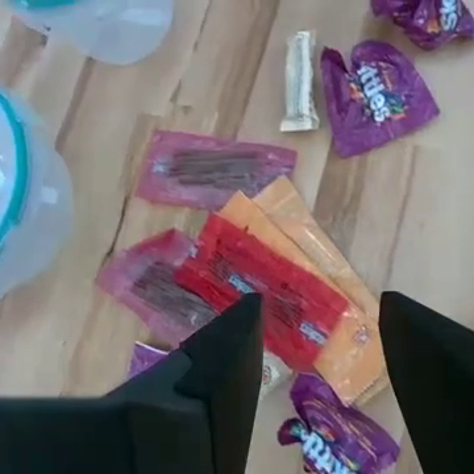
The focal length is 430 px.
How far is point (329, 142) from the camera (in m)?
0.306
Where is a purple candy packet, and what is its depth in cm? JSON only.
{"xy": [435, 21], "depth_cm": 28.6}
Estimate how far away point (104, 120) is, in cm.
34.2
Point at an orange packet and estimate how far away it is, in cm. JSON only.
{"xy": [350, 362], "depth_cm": 27.2}
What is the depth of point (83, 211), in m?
0.330
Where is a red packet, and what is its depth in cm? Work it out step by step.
Position in the image: (236, 267)
Endpoints: (196, 254), (327, 337)
Span in pixels = √((327 − 196)² + (337 − 254)²) = 155 px
Actual span ≈ 10.8 cm
Depth = focal length × actual span / span in pixels = 430 × 10.8 / 155 = 30.0 cm
